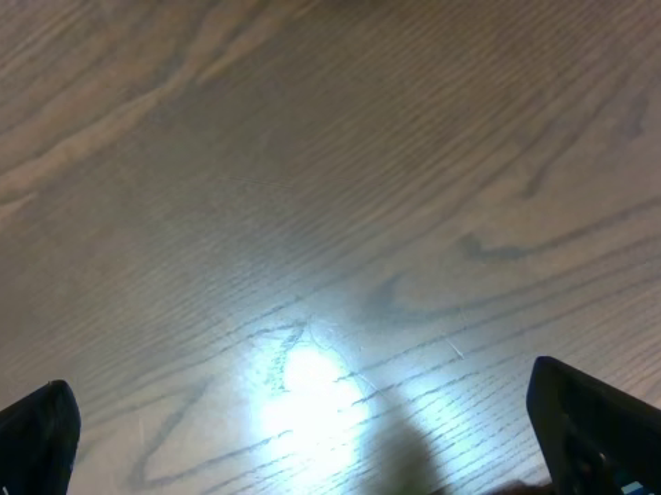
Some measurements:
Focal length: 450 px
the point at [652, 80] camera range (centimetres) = 30.1
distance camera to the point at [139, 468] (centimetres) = 33.7
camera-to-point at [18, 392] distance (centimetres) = 32.2
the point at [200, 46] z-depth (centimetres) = 28.6
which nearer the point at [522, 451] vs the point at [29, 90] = point at [29, 90]
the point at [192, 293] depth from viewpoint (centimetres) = 31.4
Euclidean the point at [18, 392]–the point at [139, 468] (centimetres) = 11.1
